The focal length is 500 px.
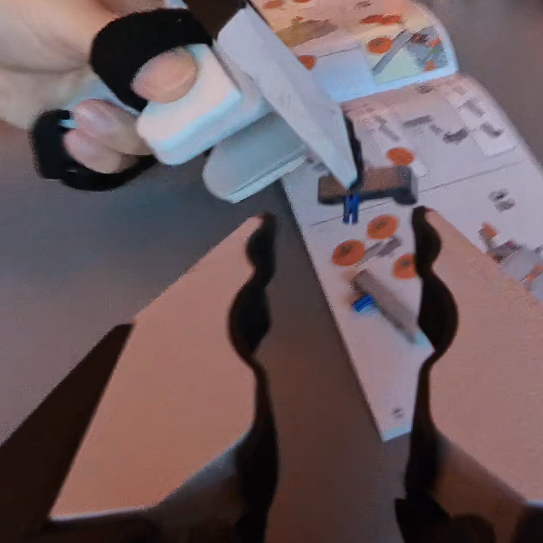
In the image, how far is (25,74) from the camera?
0.219 metres

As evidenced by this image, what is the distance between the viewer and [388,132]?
10.08 inches

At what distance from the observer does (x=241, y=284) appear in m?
0.105

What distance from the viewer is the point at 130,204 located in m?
0.264

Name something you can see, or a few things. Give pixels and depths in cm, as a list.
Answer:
- open instruction booklet (494, 229): 21.8 cm
- blue pin (350, 207): 15.6 cm
- grey table (12, 306): 23.9 cm

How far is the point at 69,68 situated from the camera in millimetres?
207

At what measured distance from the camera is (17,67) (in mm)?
210

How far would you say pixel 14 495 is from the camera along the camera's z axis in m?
0.071

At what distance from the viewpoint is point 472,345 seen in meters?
0.083
